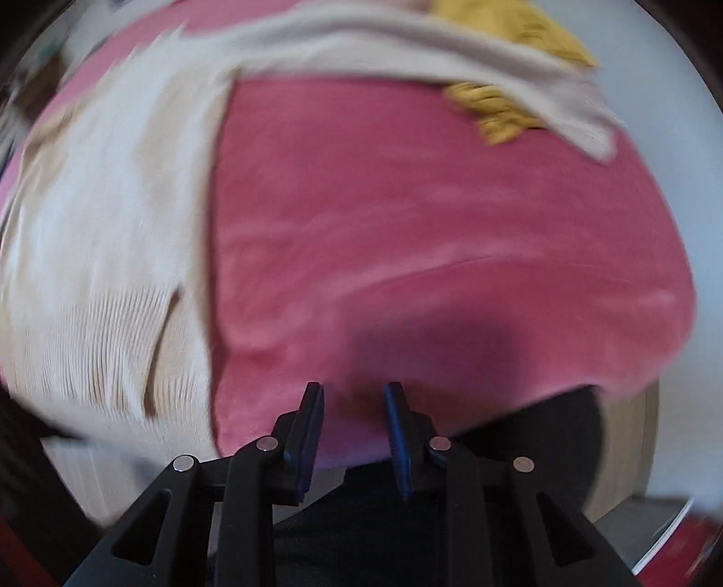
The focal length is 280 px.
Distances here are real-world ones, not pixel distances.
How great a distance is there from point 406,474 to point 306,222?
0.134 metres

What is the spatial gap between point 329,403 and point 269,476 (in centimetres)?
6.5

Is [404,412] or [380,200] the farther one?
[380,200]

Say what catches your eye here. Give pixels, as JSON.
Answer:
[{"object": "yellow garment", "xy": [502, 108]}]

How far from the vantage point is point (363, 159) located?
16.2 cm

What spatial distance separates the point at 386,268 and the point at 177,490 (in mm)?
132

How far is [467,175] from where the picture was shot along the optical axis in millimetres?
160

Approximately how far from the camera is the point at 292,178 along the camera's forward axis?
159mm

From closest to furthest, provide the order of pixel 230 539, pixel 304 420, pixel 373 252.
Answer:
pixel 230 539, pixel 304 420, pixel 373 252

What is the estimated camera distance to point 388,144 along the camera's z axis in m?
0.164

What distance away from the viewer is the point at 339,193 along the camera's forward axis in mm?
157

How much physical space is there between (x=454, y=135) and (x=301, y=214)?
0.392 ft

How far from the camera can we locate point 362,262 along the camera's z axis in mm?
147

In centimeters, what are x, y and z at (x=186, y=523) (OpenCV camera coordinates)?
(-4.2, 5.4, 4.0)

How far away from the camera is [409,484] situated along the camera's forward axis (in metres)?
0.064

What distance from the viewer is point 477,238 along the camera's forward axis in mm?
151

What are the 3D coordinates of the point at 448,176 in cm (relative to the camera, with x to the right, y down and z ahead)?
(5.4, -7.3, 16.0)

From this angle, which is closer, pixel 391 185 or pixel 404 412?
pixel 404 412
